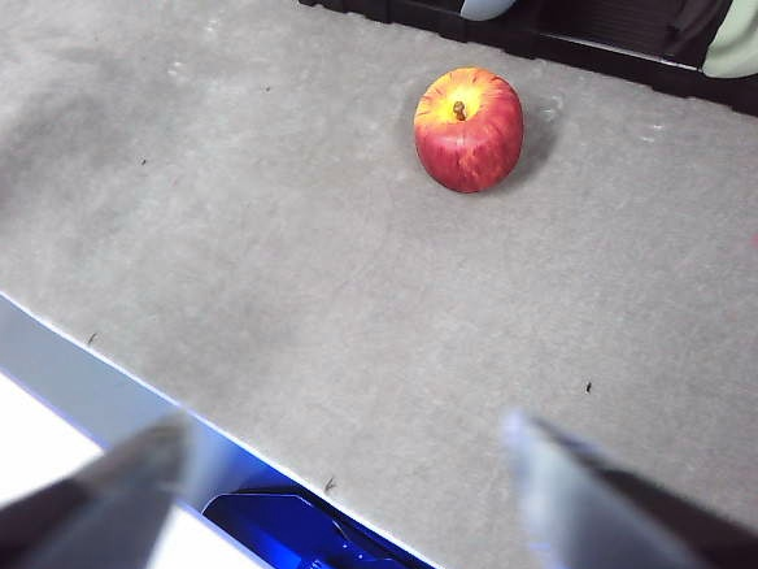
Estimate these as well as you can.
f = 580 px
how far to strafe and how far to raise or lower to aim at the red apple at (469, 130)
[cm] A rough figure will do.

right 7, up 5

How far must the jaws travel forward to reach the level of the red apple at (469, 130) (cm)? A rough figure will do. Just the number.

25

